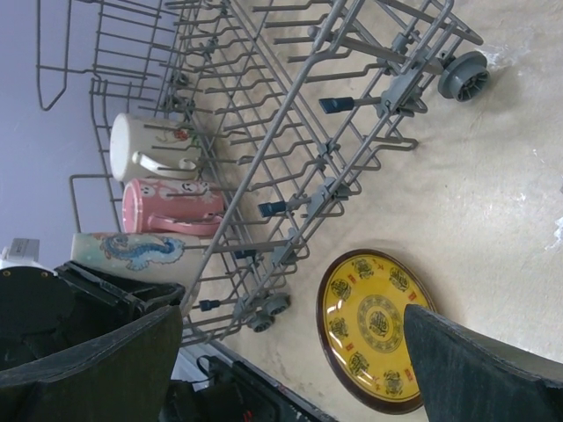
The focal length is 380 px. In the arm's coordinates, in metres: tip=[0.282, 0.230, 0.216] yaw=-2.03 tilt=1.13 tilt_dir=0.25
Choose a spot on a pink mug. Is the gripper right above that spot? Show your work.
Pink mug: pixel (160, 210)
Where the gripper would land: (524, 269)
Gap right in the image ~ -0.383 m
Gap up in the image ~ 0.053 m
Image right, in the arm's axes = (cos(yaw), sin(yaw)) = (cos(-2.03), sin(-2.03)) = (-0.443, -0.896)
Image up, in the arm's axes = (-sin(yaw), cos(yaw)) = (0.896, -0.443)
Move = gap right * image right + gap up * image up = -0.383 * (-0.443, -0.896) + 0.053 * (0.896, -0.443) = (0.217, 0.320) m
Target = tip + move = (0.282, 0.230) + (0.217, 0.320) = (0.499, 0.550) m
Distance to move = sqrt(0.217**2 + 0.320**2) = 0.387 m
Lined up (within 0.02 m)? 0.387 >= 0.02, so no
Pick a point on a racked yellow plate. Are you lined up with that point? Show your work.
Racked yellow plate: pixel (369, 286)
Where the gripper would land: (524, 269)
Gap right in the image ~ -0.140 m
Gap up in the image ~ -0.028 m
Image right, in the arm's axes = (cos(yaw), sin(yaw)) = (cos(-2.03), sin(-2.03)) = (-0.443, -0.896)
Image up, in the arm's axes = (-sin(yaw), cos(yaw)) = (0.896, -0.443)
Move = gap right * image right + gap up * image up = -0.140 * (-0.443, -0.896) + (-0.028) * (0.896, -0.443) = (0.037, 0.138) m
Target = tip + move = (0.282, 0.230) + (0.037, 0.138) = (0.319, 0.368) m
Distance to move = sqrt(0.037**2 + 0.138**2) = 0.143 m
Lined up (within 0.02 m)? 0.143 >= 0.02, so no
